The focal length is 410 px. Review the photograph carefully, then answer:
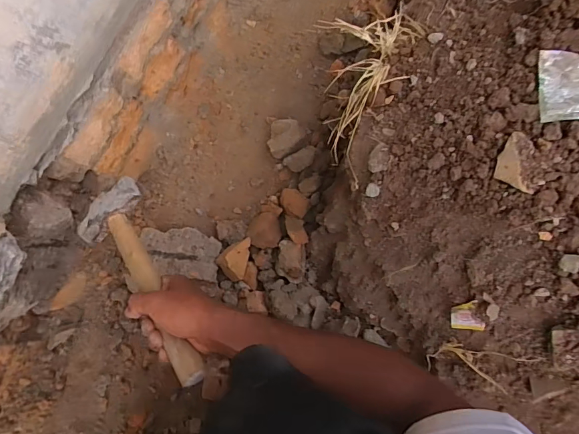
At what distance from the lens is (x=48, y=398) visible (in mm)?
682

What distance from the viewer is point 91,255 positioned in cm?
68.3

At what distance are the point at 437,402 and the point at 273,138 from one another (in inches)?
19.08

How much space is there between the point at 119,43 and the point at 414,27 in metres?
0.384

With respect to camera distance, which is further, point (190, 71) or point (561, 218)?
point (190, 71)

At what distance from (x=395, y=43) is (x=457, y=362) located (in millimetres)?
409

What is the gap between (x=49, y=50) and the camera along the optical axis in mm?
422

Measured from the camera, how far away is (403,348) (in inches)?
21.97

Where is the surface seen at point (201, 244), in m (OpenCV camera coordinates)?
(-0.145, 0.046, 0.676)

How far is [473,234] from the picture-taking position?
459 millimetres

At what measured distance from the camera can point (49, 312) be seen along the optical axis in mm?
679

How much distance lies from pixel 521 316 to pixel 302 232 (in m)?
0.321

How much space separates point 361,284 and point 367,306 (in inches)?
1.26

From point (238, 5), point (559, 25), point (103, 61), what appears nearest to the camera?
point (559, 25)

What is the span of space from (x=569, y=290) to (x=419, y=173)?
0.630 ft

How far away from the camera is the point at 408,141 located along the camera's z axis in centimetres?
49.3

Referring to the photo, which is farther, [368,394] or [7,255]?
[7,255]

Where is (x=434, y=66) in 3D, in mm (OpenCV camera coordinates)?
(179, -186, 504)

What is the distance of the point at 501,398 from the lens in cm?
44.4

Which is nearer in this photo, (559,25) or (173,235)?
(559,25)

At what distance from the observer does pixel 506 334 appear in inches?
17.50

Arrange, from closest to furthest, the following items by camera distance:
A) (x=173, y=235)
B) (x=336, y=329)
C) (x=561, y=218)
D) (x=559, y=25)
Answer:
(x=561, y=218), (x=559, y=25), (x=336, y=329), (x=173, y=235)

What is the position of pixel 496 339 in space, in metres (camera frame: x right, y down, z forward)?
(0.230, 0.136, 0.453)
